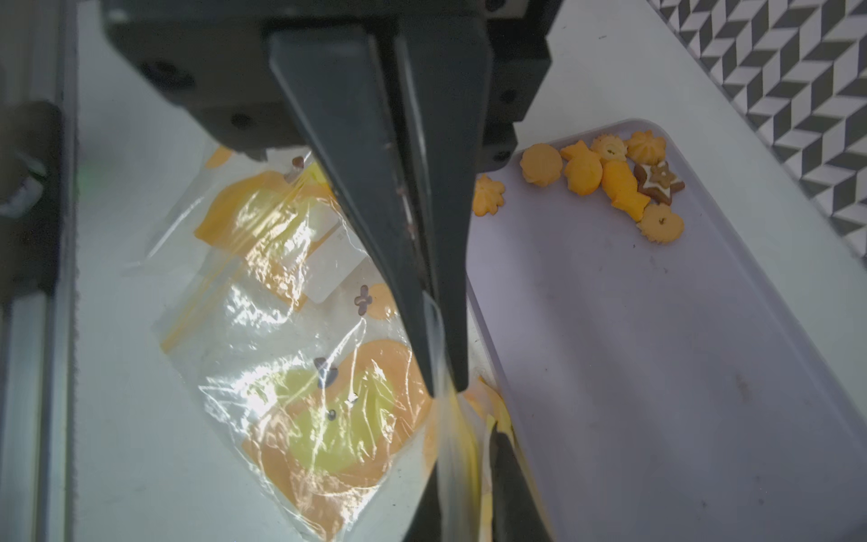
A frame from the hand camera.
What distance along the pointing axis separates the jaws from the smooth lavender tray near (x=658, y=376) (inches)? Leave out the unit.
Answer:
5.4
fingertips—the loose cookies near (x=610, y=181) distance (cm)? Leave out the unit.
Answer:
31.4
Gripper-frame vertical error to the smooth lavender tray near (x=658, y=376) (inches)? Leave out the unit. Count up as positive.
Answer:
-3.9
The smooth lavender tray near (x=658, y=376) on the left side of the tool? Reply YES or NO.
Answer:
NO
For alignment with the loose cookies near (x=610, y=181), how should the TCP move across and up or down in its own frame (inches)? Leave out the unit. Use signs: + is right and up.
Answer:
6.8, 1.2
